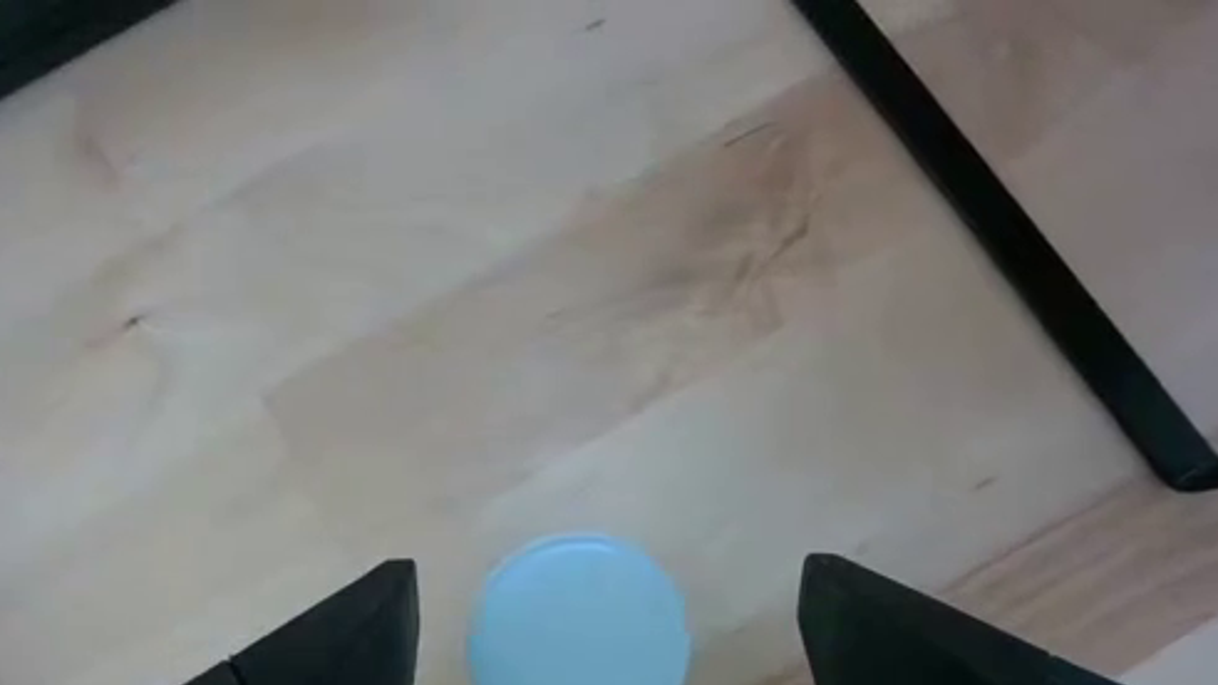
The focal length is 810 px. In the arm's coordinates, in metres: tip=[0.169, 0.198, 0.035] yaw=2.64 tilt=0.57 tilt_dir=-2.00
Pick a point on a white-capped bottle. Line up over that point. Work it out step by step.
White-capped bottle: at (579, 649)
Spot straight below the gripper: (608, 594)
Error right in the image ≈ -0.004 m
Error up in the image ≈ -0.007 m
Image right, in the arm's axes = (cos(yaw), sin(yaw)) = (cos(2.64), sin(2.64)) = (-0.877, 0.481)
Image up, in the arm's axes = (-sin(yaw), cos(yaw)) = (-0.481, -0.877)
Move = error right × image right + error up × image up = -0.004 × (-0.877, 0.481) + (-0.007) × (-0.481, -0.877) = (0.007, 0.004) m
New position = tip + move = (0.169, 0.198) + (0.007, 0.004) = (0.176, 0.202) m
Distance to move = √(0.007² + 0.004²) = 0.008 m
Lined up already (within 0.02 m)? 0.008 < 0.02, so yes
